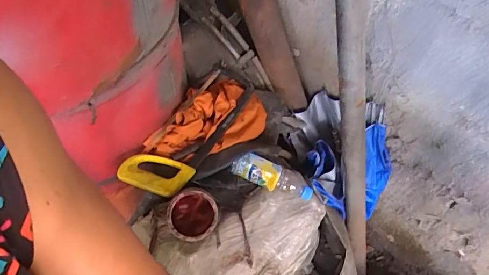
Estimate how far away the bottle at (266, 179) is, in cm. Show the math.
Edges: (233, 161), (313, 194)
Actual size ≈ 20.7 cm
Apparent size = √((313 − 233)² + (194 − 161)²) = 87 px
Focal length ≈ 390 px
Distance = focal length × actual size ÷ apparent size = 390 × 20.7 ÷ 87 = 92.8 cm
